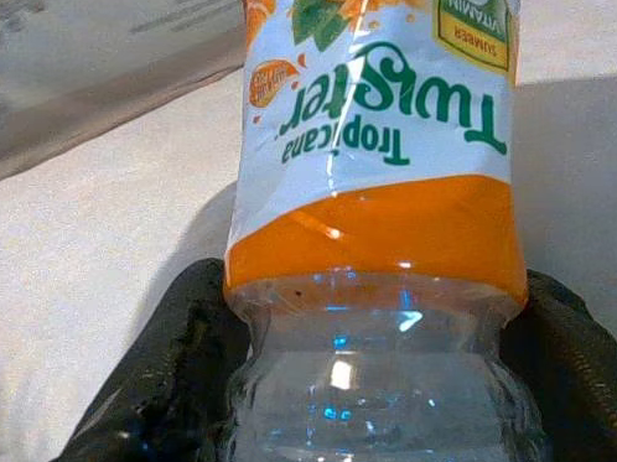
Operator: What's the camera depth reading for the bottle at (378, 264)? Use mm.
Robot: 62
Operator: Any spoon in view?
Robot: No.
